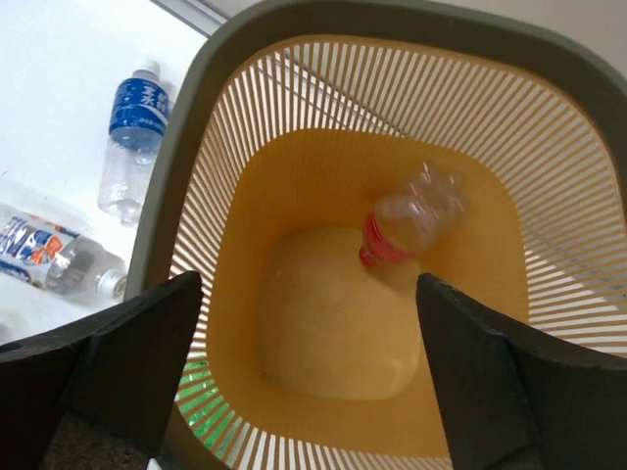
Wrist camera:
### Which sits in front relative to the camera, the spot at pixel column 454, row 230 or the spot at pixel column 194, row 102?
spot at pixel column 194, row 102

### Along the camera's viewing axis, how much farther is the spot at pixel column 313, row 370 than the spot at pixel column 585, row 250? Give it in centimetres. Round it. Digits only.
17

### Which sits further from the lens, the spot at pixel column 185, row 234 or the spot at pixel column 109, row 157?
spot at pixel column 109, row 157

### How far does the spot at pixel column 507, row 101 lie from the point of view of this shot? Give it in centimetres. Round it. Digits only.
24

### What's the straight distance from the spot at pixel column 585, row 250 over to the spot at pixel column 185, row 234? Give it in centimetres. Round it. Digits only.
26

